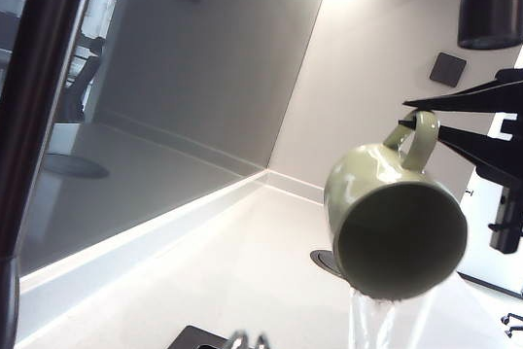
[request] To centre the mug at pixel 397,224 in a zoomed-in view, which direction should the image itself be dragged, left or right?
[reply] left
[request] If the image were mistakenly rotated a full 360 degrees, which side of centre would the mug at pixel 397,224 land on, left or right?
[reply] right
